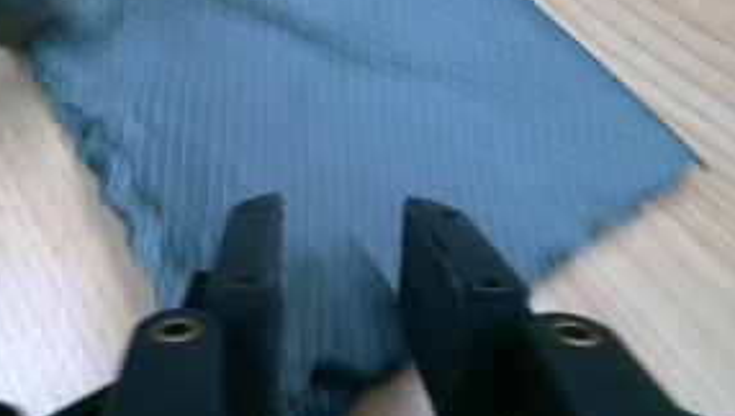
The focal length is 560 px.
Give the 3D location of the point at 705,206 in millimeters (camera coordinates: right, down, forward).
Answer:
(78, 0, 141)

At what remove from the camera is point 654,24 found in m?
0.171

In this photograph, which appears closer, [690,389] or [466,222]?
[466,222]

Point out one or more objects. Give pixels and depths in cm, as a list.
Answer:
- cloth (358, 83): 13.4 cm

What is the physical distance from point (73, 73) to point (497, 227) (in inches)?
3.96

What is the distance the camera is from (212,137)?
0.117 meters

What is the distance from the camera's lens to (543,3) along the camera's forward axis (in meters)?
0.169

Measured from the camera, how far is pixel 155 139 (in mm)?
113

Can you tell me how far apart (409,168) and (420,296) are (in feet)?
0.134

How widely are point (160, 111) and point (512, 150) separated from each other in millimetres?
83

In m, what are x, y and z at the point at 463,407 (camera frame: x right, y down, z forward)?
(0.012, 0.026, 0.074)

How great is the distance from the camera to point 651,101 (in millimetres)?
156

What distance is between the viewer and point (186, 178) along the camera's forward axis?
10.8 cm

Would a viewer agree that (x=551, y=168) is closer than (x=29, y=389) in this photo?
No

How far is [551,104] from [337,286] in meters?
0.082

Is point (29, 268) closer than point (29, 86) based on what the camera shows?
Yes

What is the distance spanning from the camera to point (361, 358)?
9.5cm

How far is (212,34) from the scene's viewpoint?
5.33 inches
